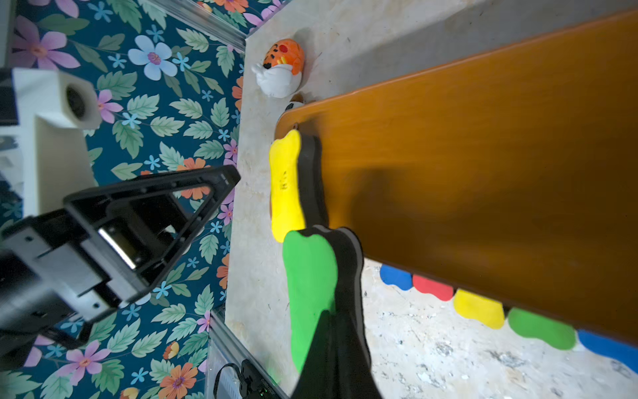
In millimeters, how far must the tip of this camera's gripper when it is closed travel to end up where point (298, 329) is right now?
21

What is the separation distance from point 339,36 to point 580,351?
17.11 inches

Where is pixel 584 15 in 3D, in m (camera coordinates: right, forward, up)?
(0.201, 0.175, 0.132)

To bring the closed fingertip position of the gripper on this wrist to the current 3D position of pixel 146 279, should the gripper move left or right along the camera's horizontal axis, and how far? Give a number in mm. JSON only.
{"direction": "left", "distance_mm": 114}

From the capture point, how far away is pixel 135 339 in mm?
549

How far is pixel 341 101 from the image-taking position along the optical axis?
0.493 ft

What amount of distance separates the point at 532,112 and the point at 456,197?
0.128 feet

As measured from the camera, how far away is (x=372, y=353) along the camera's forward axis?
0.287 m

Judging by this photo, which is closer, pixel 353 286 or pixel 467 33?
pixel 353 286

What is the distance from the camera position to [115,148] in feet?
1.644

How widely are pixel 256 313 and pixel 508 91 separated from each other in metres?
0.541

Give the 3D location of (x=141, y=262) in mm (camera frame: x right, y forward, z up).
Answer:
(-115, 136, -39)

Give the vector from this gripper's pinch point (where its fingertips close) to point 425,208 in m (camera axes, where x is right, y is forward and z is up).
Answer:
(0.046, 0.013, 0.044)

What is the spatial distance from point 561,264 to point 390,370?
0.262 meters

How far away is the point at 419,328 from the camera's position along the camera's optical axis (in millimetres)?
249

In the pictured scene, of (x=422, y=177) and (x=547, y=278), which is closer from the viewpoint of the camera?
(x=547, y=278)

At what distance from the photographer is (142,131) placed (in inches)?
20.95

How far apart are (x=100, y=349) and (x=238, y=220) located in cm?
39.6

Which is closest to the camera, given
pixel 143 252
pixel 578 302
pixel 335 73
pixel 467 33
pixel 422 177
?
pixel 578 302

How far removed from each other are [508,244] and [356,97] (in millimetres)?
107

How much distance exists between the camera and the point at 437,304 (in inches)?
9.36

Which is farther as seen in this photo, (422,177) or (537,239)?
(422,177)

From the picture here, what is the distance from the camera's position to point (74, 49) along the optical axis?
44.9 cm

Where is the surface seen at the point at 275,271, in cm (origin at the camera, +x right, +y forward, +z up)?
(-10.7, 44.8, -14.4)

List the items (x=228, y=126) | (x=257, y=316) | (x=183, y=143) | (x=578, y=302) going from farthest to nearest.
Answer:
(x=228, y=126)
(x=183, y=143)
(x=257, y=316)
(x=578, y=302)

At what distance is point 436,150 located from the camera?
0.349 ft

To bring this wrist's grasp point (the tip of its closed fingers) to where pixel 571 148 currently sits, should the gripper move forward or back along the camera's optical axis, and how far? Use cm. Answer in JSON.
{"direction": "back", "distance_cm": 1.9}
